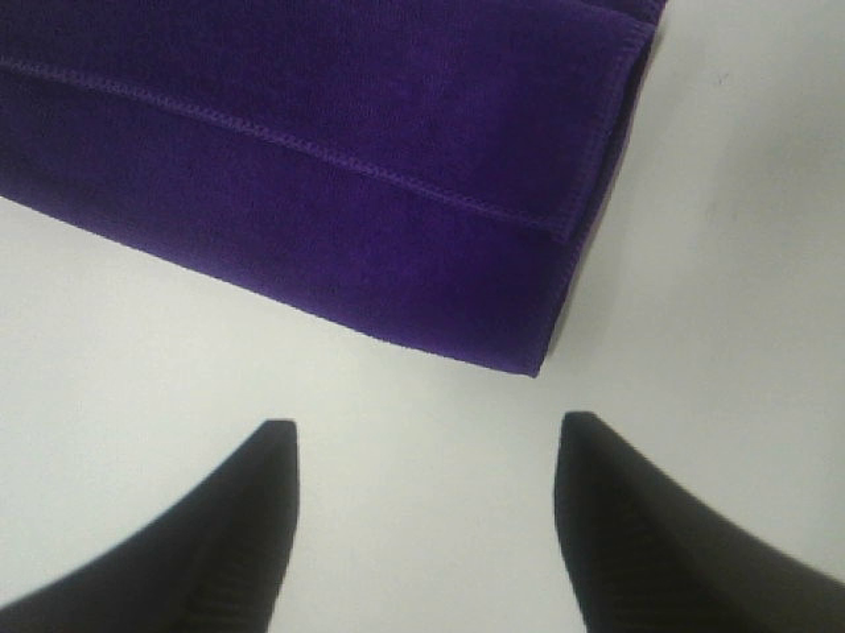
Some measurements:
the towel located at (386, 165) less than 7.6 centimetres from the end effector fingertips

No

